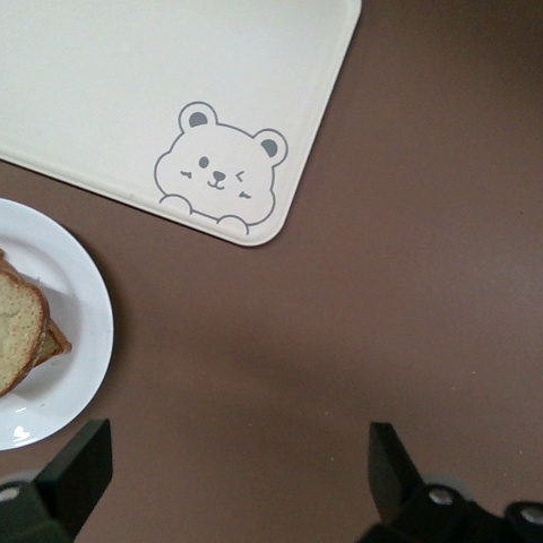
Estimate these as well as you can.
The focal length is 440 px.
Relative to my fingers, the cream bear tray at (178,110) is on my left.
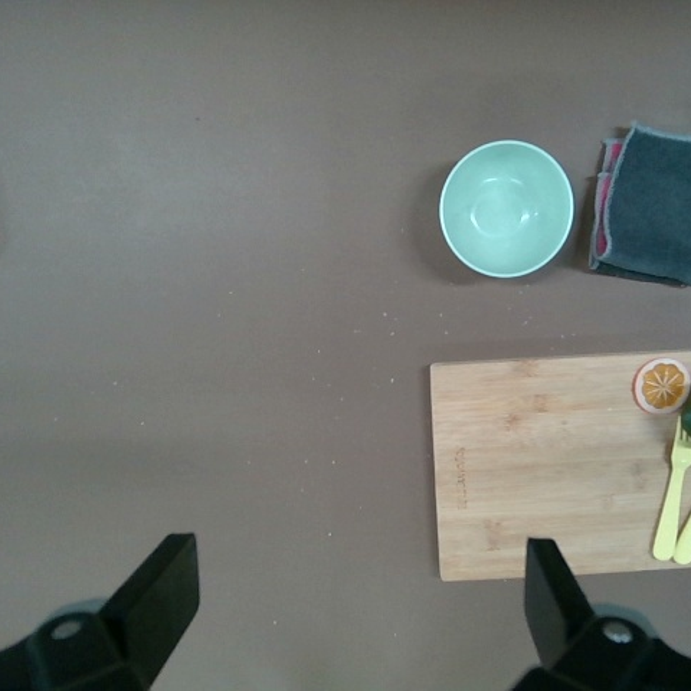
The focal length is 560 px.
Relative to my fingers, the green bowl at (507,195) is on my right.
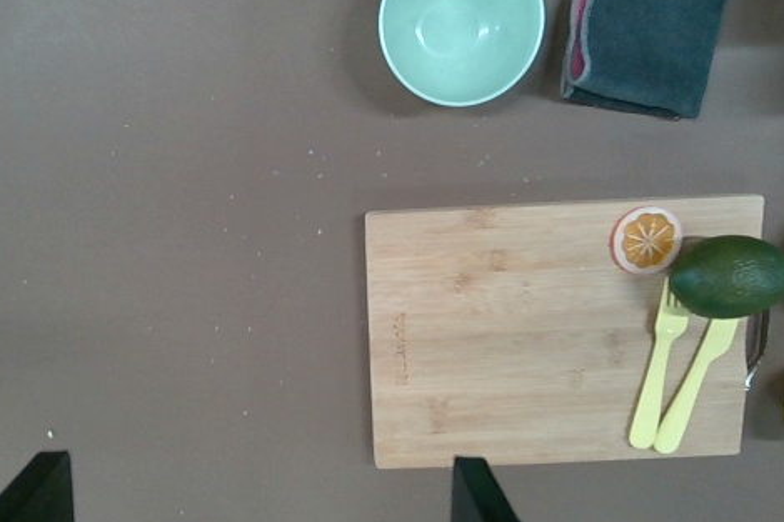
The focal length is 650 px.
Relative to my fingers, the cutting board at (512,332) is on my right.
